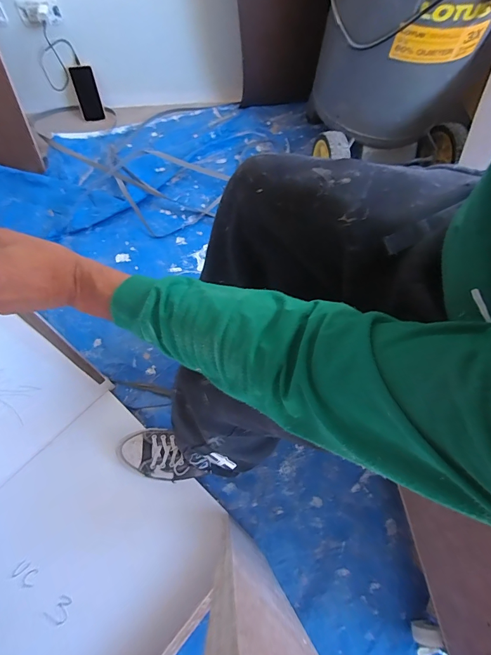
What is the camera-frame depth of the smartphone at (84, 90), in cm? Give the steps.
Opposite edges: (78, 65), (95, 121)
Physical span parallel to the image plane ≈ 19.7 cm
Span in the image = √((95 − 78)² + (121 − 65)²) = 59 px
Focal length ≈ 360 px
Distance = focal length × physical span / span in the image = 360 × 19.7 / 59 = 120.2 cm
